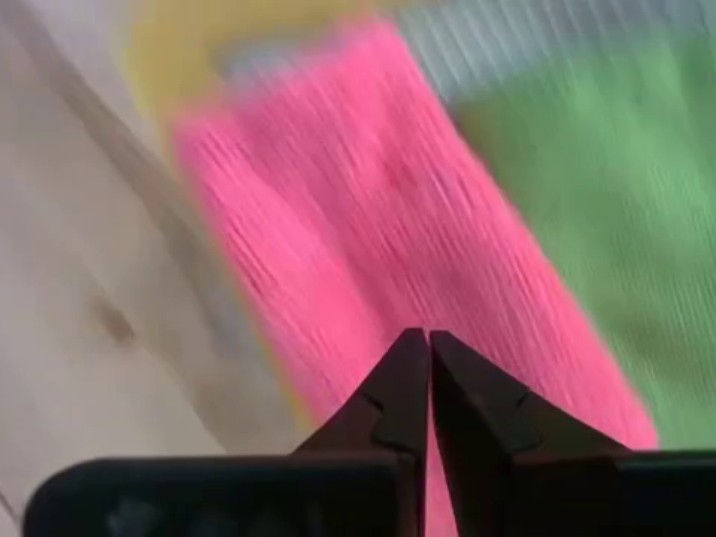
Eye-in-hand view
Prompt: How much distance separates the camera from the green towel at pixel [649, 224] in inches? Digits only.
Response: 7.5

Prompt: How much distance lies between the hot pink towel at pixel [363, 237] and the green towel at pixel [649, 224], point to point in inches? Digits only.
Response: 4.7

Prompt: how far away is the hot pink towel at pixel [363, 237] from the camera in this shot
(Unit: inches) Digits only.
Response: 6.9

